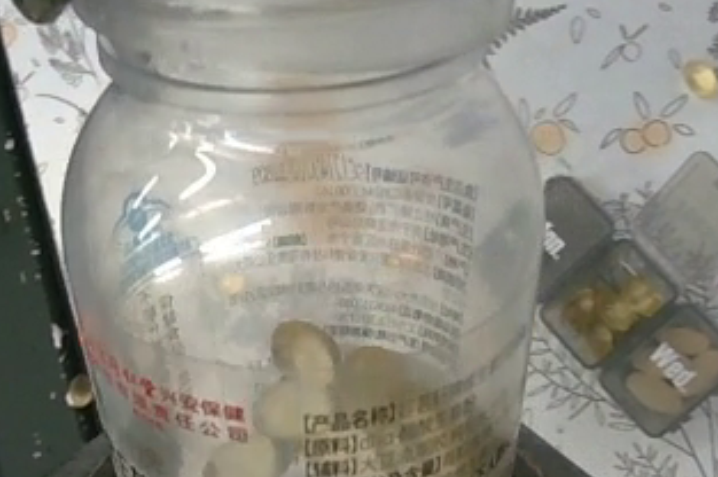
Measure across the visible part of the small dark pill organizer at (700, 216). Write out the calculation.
True size ≈ 7.3 cm
Edges: (640, 427), (655, 193)
Size in the image = sqrt((655 - 640)^2 + (427 - 193)^2) = 234 px
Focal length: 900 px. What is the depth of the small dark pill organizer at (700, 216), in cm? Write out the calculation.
Distance from the camera = focal length * true size / size in the image = 900 * 7.3 / 234 = 28.1 cm
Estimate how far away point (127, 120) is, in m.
0.09
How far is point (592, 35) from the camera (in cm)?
32.2
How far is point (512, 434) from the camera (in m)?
0.11
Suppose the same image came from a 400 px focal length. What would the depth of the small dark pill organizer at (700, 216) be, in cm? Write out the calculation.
Distance from the camera = focal length * true size / size in the image = 400 * 7.3 / 234 = 12.5 cm
